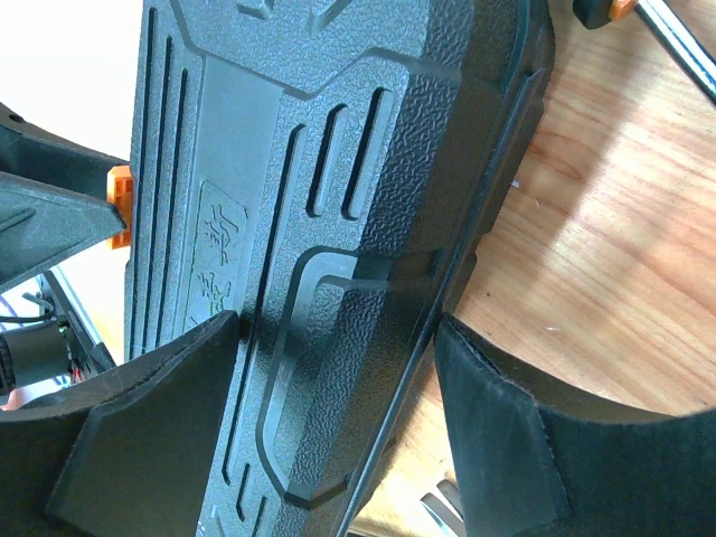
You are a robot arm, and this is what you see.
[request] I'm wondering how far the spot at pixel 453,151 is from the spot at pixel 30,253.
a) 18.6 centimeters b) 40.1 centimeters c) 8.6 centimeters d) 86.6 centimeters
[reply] a) 18.6 centimeters
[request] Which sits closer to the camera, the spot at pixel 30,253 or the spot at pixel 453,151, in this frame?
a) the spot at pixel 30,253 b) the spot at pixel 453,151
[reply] b) the spot at pixel 453,151
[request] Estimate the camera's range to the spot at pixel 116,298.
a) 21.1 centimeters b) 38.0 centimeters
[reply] b) 38.0 centimeters
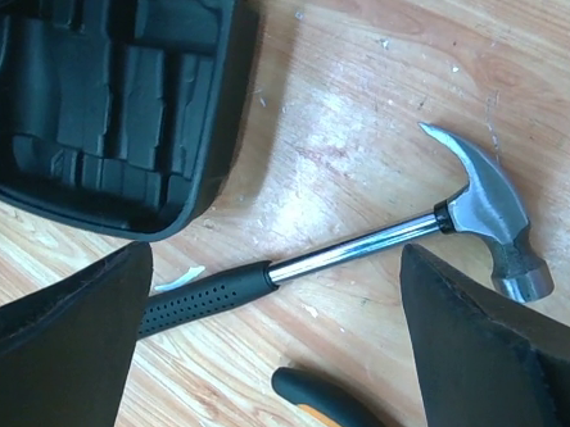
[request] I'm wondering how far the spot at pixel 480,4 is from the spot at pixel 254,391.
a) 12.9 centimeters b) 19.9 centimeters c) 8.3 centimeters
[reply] b) 19.9 centimeters
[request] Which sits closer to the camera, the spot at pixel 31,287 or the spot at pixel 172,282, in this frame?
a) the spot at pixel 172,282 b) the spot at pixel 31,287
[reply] a) the spot at pixel 172,282
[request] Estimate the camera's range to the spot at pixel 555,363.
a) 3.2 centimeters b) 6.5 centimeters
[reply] b) 6.5 centimeters
